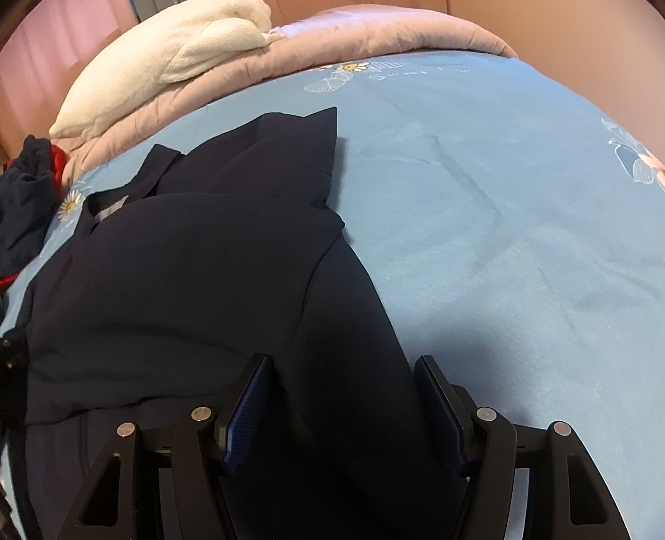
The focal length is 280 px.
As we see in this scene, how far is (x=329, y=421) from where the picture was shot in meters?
0.09

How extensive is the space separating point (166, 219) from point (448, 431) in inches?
6.17

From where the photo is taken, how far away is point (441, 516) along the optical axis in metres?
0.06

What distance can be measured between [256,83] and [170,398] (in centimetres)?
50.5

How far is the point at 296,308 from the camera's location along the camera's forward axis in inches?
4.43

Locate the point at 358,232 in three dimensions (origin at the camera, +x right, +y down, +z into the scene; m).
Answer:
(0.014, -0.021, 0.157)

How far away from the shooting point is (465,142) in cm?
19.1

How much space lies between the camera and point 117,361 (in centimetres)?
12.0

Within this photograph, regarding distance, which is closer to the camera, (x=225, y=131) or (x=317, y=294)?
(x=317, y=294)

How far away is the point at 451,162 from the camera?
17.9 centimetres

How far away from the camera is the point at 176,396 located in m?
0.12

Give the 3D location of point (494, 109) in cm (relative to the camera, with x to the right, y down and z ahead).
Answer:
(16.7, -17.4, 22.1)

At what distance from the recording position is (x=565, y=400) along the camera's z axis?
8.0cm

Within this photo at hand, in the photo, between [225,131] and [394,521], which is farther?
[225,131]

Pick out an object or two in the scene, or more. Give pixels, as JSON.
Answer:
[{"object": "white fleece blanket", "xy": [177, 47]}, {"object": "pink quilt", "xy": [367, 29]}]

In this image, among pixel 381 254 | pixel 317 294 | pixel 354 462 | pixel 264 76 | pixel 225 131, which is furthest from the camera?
pixel 264 76

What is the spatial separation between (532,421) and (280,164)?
187 mm

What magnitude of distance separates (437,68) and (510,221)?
0.33 m
